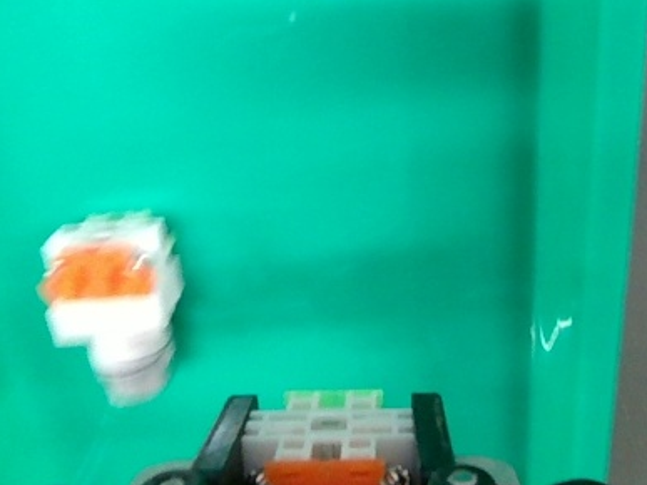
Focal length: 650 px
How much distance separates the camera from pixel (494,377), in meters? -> 0.271 m
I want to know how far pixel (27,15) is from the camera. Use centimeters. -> 21.3 cm
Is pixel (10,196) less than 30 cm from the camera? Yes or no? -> yes
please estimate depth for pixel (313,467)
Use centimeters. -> 12.6 cm
